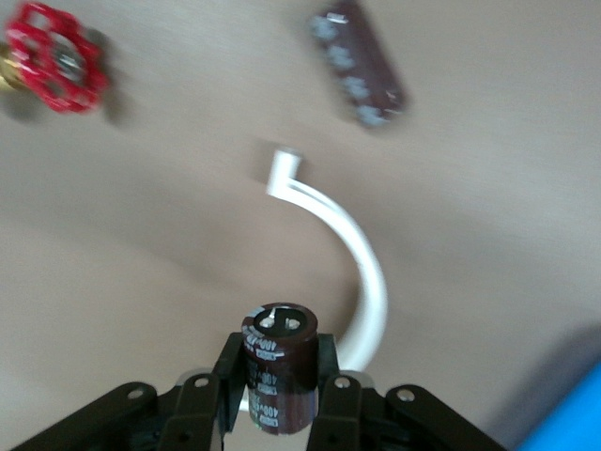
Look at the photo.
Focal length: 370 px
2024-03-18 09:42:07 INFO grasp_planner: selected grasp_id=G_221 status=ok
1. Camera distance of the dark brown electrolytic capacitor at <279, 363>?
0.132 metres
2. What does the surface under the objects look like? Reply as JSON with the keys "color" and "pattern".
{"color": "beige-grey", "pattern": "plain"}
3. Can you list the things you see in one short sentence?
I see two dark brown capacitors, a red valve handle, a curved white piece, part of a bright blue object and my black gripper.
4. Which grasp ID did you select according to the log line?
The selected grasp ID was G_221.
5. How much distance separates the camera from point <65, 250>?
0.245 metres
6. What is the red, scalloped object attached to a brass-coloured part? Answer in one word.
Handwheel
